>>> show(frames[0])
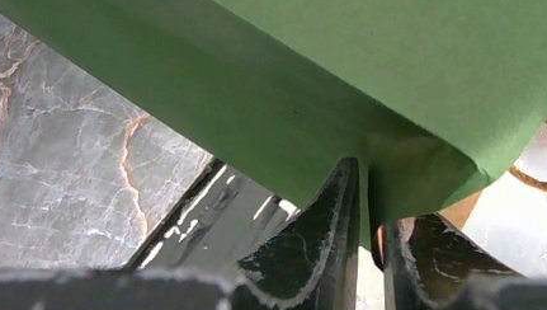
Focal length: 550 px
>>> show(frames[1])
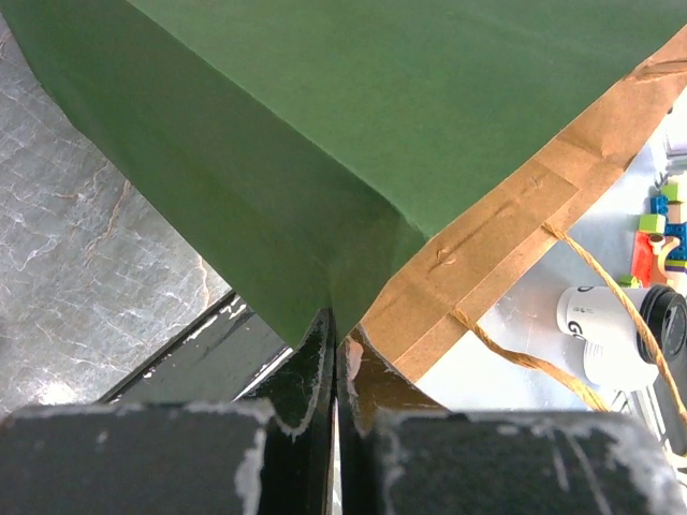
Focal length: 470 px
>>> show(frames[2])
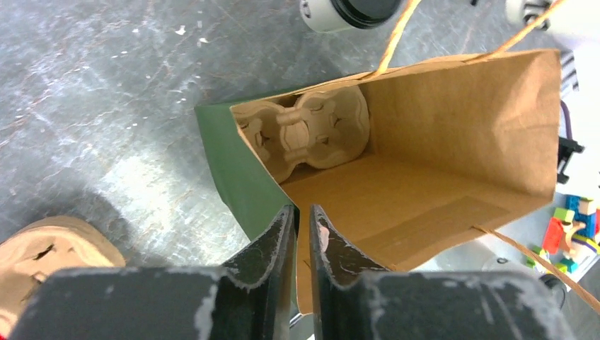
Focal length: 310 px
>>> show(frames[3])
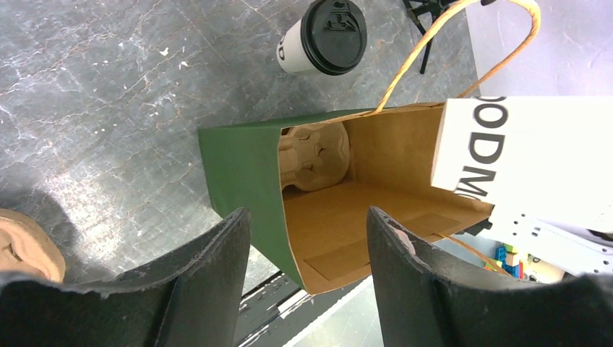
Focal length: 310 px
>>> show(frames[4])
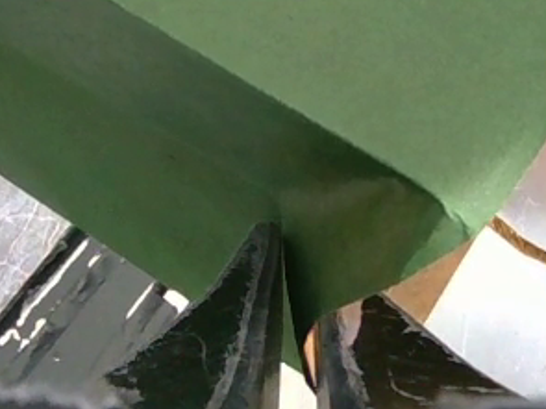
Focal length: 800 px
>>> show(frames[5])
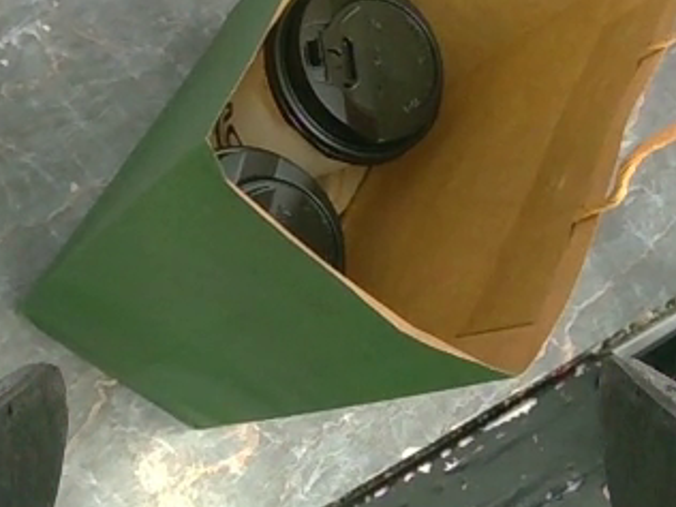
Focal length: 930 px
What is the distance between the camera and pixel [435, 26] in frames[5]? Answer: About 461 millimeters
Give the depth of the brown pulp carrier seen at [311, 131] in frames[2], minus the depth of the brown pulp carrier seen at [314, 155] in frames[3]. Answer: -77 millimeters
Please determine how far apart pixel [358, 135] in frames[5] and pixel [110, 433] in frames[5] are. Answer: About 197 millimeters
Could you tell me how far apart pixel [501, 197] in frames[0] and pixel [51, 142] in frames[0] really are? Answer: About 375 millimeters
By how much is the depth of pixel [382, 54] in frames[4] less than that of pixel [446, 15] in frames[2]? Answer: 367 millimeters
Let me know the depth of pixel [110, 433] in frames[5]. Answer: About 466 millimeters
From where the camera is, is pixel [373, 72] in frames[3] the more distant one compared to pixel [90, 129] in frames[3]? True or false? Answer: True
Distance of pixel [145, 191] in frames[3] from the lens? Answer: About 389 millimeters
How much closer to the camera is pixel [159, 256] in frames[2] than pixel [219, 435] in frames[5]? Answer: 106 millimeters
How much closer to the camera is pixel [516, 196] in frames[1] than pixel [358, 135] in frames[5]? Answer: 161 millimeters
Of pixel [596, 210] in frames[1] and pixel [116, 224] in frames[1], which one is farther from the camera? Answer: Pixel [596, 210] in frames[1]
